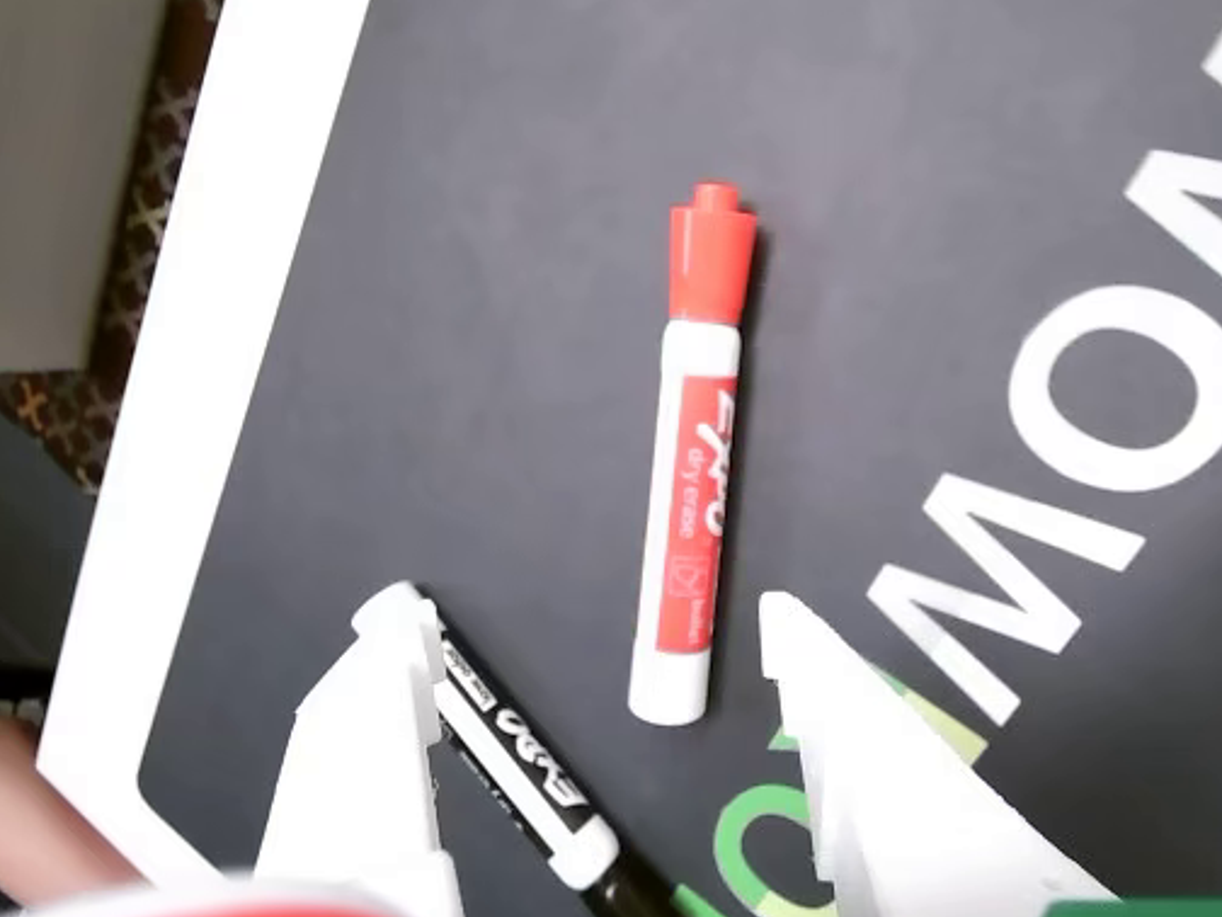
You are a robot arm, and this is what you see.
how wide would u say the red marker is 2.1 centimetres
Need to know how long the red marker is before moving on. 15.1 centimetres
